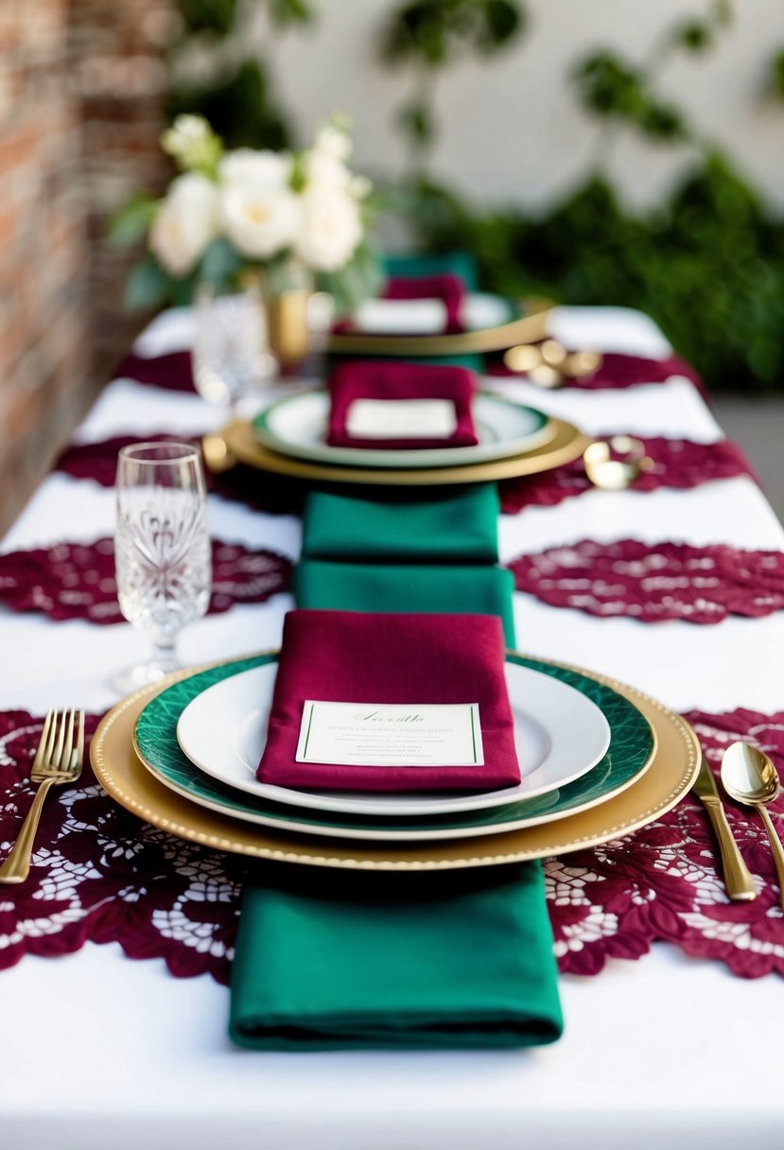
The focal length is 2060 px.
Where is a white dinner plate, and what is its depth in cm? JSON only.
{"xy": [536, 723], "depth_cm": 118.6}
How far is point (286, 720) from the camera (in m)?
1.165
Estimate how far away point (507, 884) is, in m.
1.055
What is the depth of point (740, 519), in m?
1.690
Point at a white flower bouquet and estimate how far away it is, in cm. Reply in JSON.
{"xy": [254, 218], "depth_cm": 210.1}
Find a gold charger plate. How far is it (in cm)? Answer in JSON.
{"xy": [398, 858], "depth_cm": 104.4}
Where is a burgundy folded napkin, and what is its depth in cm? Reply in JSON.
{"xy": [390, 680], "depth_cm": 121.8}
